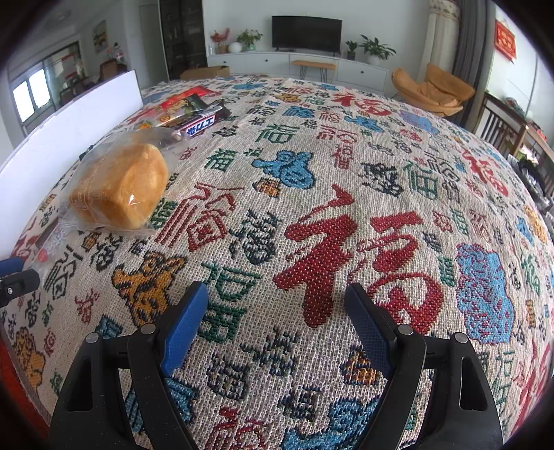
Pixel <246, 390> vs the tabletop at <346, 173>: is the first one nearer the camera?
yes

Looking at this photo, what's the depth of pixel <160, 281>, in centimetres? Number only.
11.9

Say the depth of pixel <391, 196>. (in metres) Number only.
0.168

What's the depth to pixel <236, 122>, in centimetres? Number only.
25.4

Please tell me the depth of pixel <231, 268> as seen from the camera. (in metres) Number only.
0.127

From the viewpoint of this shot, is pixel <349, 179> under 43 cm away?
yes

